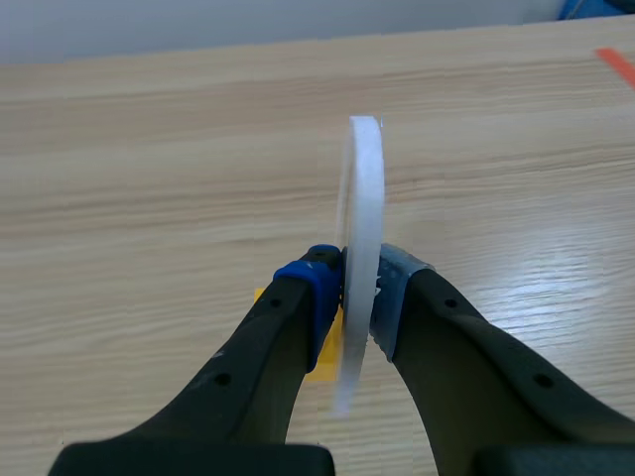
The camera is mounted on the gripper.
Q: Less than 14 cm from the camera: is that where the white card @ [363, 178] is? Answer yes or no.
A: Yes
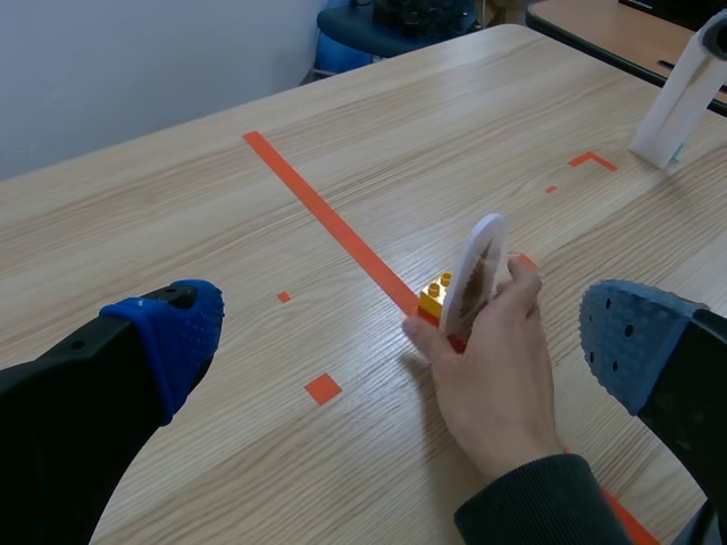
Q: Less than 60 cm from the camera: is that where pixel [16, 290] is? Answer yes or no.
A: Yes
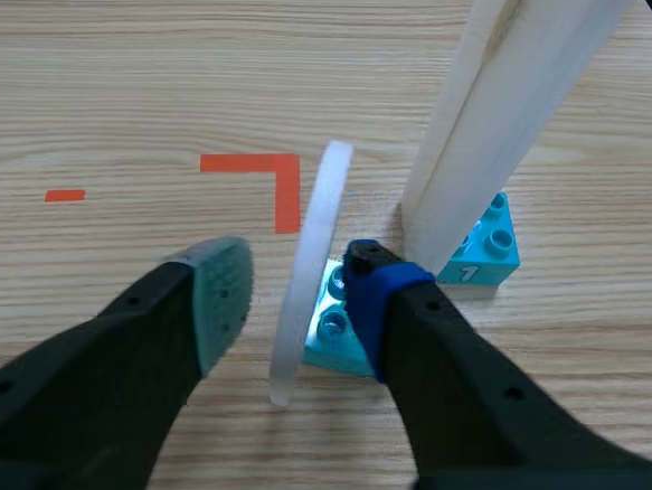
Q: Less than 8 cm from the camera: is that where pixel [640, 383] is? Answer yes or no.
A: No
